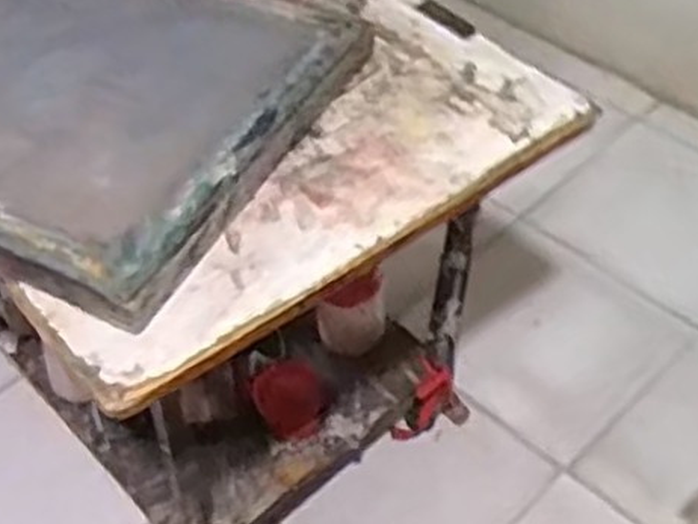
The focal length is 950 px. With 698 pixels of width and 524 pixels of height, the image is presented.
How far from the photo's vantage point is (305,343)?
58.05 inches

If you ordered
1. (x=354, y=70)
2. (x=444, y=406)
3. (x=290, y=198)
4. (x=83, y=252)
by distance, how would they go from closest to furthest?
(x=83, y=252), (x=290, y=198), (x=354, y=70), (x=444, y=406)

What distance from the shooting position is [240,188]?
92.4cm

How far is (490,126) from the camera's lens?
103.3cm

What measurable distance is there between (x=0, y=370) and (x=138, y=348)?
3.340 feet

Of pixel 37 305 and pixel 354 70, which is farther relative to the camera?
pixel 354 70

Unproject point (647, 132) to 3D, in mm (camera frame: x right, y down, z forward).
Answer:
(604, -263, 2076)

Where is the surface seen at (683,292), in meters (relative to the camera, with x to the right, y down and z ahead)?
(0.626, 0.061, 1.900)

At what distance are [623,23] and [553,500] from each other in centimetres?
114.9

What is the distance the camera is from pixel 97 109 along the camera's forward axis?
1007 mm

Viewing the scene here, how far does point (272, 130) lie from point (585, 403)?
0.958 meters

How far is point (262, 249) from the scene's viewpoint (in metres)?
0.903

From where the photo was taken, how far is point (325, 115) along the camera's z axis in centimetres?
103.2

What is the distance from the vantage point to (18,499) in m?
1.580

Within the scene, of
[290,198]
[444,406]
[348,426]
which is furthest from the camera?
[444,406]

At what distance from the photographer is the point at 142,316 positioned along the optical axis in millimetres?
815

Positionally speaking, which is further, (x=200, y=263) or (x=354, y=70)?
(x=354, y=70)

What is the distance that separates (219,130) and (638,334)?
1.060 m

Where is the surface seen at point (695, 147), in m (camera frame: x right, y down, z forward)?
(0.697, -0.230, 2.069)

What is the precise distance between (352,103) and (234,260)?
0.864 ft

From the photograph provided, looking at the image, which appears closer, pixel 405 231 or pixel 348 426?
pixel 405 231

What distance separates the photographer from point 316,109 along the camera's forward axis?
1016 mm

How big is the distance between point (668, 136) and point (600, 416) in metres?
0.694
